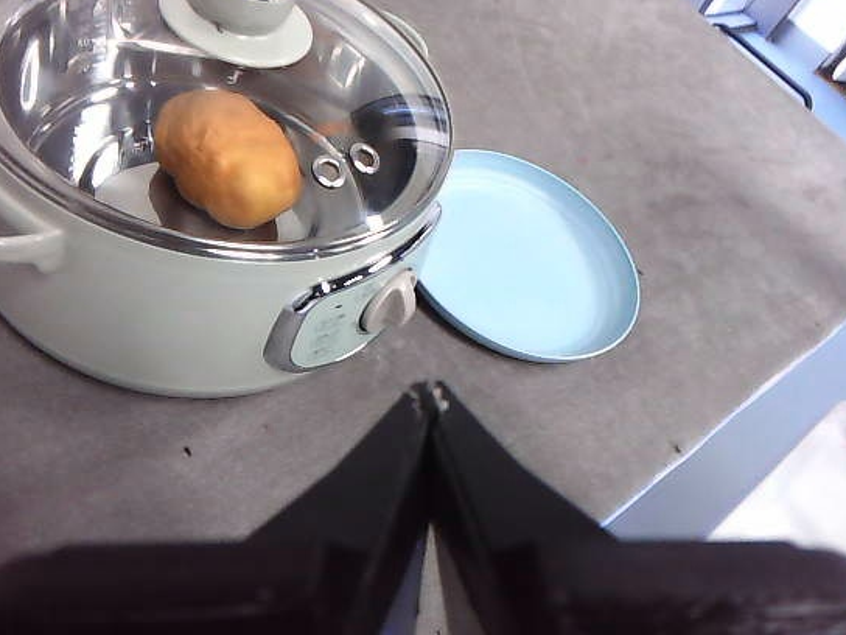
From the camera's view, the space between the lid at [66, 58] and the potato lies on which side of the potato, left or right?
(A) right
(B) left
B
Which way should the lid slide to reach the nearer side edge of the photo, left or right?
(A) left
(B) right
A
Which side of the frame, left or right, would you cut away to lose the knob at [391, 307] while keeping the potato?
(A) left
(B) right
B
